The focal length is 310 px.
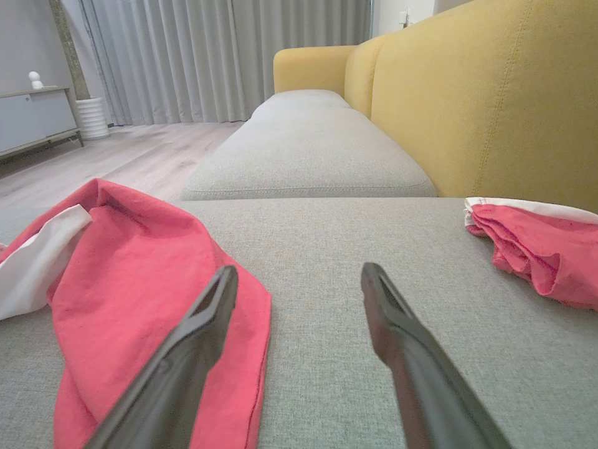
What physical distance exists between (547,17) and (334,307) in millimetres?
564

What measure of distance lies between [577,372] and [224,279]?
23.2 cm

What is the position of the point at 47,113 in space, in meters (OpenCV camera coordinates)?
(-1.969, -0.869, 2.391)

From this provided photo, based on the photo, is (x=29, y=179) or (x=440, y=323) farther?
(x=29, y=179)

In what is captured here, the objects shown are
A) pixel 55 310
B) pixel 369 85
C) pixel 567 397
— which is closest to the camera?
pixel 567 397

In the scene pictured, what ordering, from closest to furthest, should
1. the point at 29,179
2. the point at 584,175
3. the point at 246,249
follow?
the point at 246,249
the point at 584,175
the point at 29,179

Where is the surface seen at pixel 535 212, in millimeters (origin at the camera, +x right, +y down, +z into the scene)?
(249, -13, 322)

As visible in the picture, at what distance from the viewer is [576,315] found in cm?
22.8

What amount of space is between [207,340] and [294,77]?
115.89 inches

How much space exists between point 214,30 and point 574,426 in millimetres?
3973

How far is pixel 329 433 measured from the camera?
0.517ft

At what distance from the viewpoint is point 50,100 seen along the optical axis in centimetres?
242.1

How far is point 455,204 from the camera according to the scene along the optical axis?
43.4cm

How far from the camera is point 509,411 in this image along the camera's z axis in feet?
0.538

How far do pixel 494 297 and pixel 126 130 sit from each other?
13.076ft

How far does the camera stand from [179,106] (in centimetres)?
367.8

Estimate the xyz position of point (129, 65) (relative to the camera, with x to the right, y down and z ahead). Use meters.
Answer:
(-1.902, -1.782, 3.521)

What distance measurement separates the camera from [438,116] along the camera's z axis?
2.354 feet

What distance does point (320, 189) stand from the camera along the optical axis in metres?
0.634

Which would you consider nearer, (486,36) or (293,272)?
(293,272)

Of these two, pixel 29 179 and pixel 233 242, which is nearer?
pixel 233 242

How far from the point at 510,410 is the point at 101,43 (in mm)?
4501

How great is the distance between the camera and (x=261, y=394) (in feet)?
0.567
